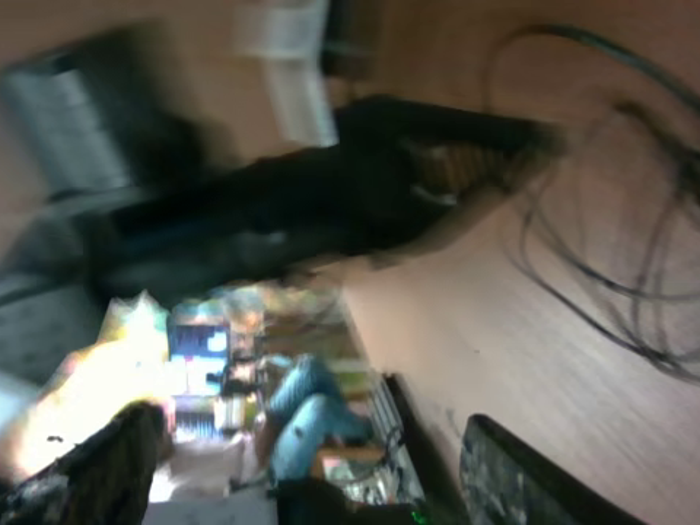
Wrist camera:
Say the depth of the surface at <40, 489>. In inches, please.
2.4 in.
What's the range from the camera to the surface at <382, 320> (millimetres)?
663 mm.
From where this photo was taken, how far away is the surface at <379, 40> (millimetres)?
728 mm.
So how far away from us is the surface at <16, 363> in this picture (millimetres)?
204 mm.
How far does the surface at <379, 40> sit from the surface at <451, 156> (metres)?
0.595 m.
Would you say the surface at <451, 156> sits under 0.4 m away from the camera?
Yes.
